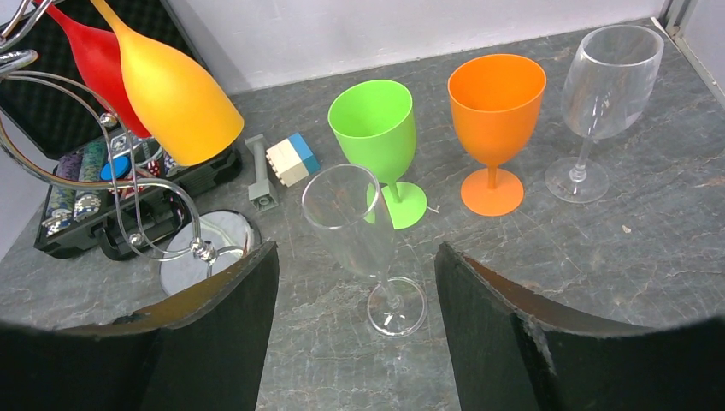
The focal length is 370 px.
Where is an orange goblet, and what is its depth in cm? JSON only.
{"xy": [497, 85], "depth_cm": 36.6}
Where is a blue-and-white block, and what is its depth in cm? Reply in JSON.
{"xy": [291, 157], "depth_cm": 54.7}
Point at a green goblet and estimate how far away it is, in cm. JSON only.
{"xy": [371, 119], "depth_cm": 40.0}
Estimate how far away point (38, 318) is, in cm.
53.7
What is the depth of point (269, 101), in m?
0.702
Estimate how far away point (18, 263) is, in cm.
62.1
